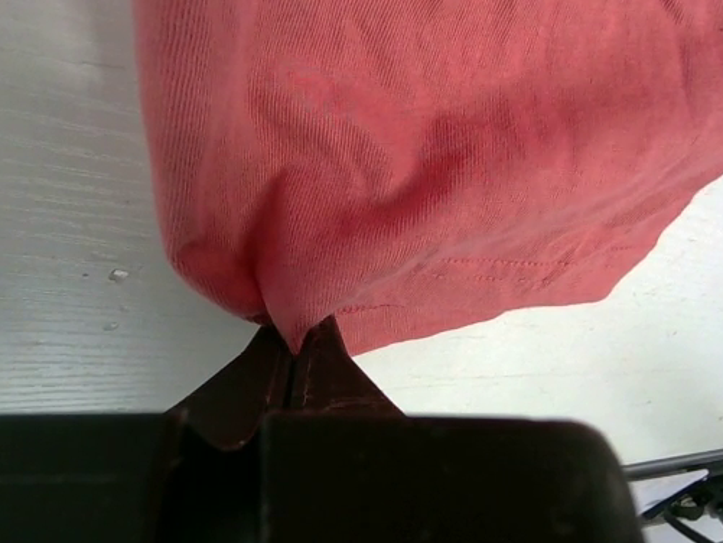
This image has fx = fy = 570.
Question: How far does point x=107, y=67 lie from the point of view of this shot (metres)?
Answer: 0.091 m

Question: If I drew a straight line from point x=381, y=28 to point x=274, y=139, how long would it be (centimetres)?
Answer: 2.9 cm

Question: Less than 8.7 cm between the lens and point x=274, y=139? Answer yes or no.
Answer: No

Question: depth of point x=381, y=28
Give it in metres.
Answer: 0.105 m

